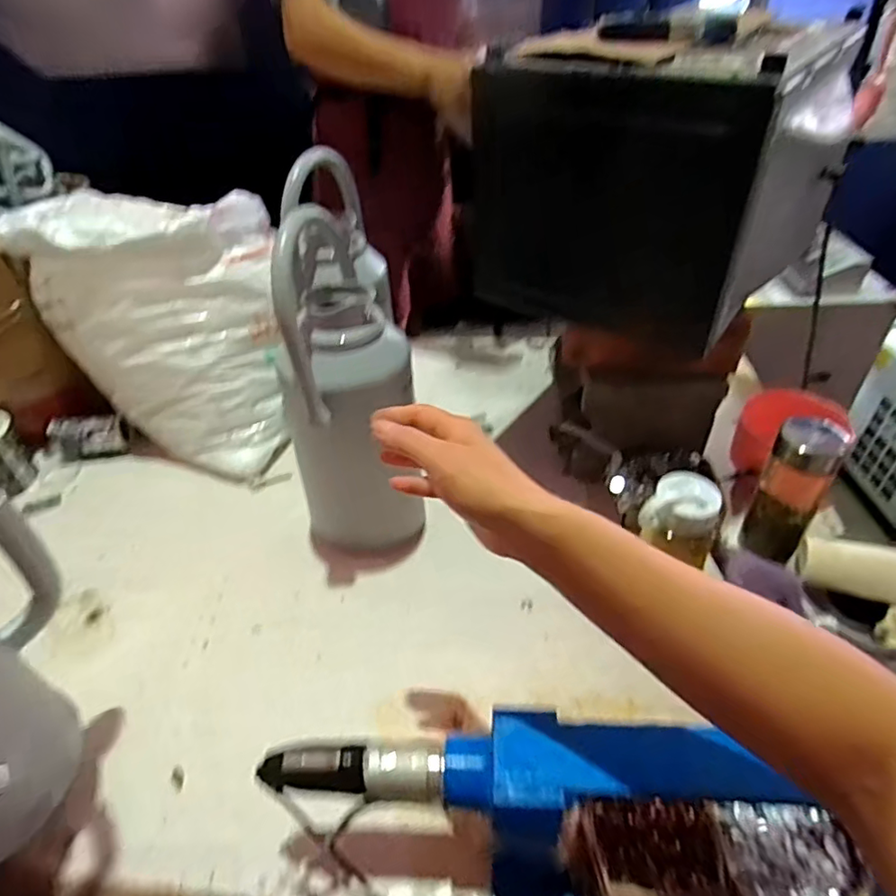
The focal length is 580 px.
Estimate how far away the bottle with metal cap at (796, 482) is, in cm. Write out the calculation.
Opposite edges: (825, 419), (757, 555)
True size ≈ 19.4 cm
Size in the image = sqrt((825 - 757)^2 + (555 - 419)^2) = 152 px
Distance = focal length * true size / size in the image = 580 * 19.4 / 152 = 74.0 cm
